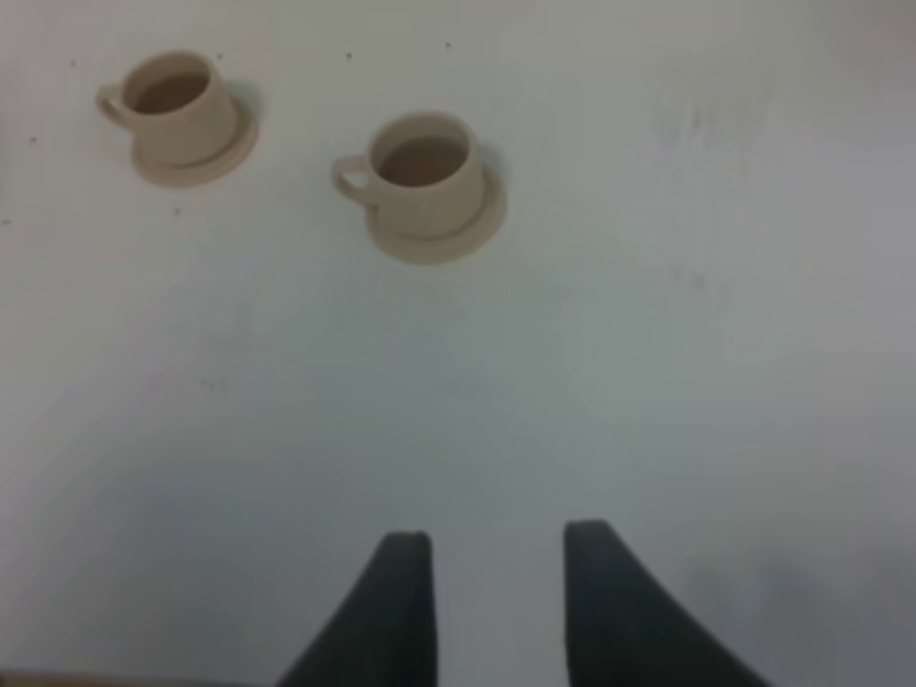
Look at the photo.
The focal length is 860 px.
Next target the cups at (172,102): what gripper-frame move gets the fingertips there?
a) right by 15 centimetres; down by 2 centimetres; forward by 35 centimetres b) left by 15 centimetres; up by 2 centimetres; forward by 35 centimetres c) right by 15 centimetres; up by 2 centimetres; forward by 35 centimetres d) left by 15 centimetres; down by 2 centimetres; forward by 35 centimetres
b) left by 15 centimetres; up by 2 centimetres; forward by 35 centimetres

